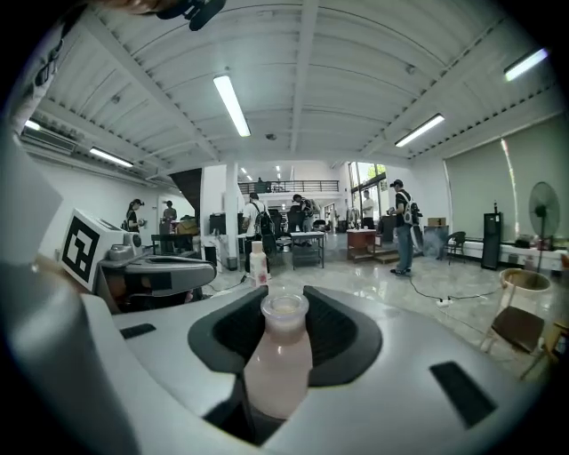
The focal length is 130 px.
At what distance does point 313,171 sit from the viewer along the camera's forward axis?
19.923 ft

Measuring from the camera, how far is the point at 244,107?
191.5cm

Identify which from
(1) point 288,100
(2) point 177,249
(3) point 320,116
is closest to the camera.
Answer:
(1) point 288,100

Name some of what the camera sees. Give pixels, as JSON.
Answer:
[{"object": "small pale pink bottle", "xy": [280, 359]}]

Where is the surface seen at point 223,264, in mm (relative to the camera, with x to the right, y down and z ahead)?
(-1466, 1003, 2967)

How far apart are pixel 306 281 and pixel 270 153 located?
3.31 metres

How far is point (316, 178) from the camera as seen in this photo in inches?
239.92

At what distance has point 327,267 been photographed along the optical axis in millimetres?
3069

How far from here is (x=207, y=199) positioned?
3.76m

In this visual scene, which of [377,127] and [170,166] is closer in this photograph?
[377,127]

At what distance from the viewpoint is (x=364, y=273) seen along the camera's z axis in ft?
8.35

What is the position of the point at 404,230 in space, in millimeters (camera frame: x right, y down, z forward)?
(2317, 160, 2097)

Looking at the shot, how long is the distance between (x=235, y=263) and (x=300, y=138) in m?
3.52

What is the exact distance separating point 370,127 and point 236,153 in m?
3.43

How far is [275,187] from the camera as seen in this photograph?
20.894ft

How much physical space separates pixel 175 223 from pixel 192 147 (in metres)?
2.19

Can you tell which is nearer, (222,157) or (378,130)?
(378,130)

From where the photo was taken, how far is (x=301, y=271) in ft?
9.77
